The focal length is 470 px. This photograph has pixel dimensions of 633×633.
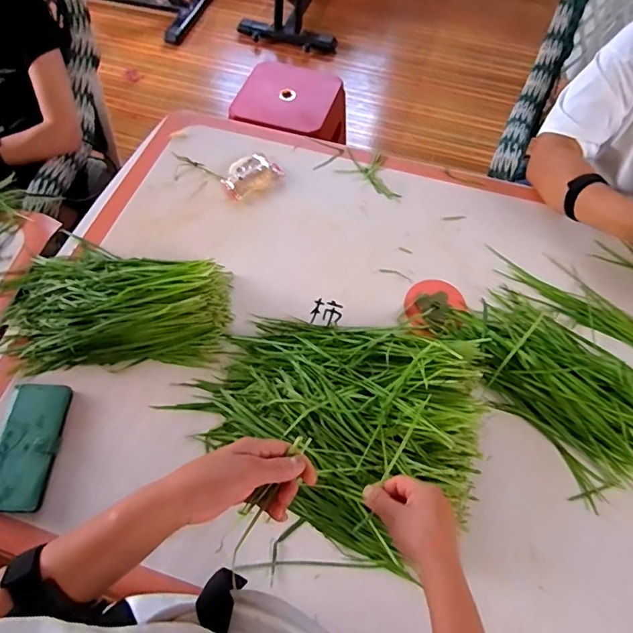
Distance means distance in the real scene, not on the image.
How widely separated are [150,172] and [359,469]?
637 millimetres

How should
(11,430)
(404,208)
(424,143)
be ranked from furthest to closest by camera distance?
1. (424,143)
2. (404,208)
3. (11,430)

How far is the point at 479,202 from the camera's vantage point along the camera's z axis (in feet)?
2.724

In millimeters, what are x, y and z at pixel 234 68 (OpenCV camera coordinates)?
(-378, -1144, 2165)

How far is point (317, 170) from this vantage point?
86.1cm

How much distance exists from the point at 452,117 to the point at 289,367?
5.879ft

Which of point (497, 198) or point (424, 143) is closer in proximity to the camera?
point (497, 198)

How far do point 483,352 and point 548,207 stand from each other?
1.075 ft

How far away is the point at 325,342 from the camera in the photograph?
0.663m

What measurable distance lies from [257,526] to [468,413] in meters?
0.296

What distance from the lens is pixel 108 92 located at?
1.972 meters

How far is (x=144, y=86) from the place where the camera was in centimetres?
202.4

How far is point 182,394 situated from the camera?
2.158ft

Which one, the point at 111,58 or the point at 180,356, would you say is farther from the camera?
the point at 111,58

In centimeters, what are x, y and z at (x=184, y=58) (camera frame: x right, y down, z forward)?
(-59.8, -117.0, 213.3)

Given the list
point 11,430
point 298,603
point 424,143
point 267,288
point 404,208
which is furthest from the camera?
point 424,143

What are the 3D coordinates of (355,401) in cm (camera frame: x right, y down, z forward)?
(5.0, 10.8, 59.7)

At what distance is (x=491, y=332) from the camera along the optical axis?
66.5 centimetres

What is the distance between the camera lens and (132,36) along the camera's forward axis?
6.866 ft

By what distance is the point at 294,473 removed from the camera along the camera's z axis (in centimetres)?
42.8

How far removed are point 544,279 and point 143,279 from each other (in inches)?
24.30

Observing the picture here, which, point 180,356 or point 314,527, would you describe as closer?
point 314,527

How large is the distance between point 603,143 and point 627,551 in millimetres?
688
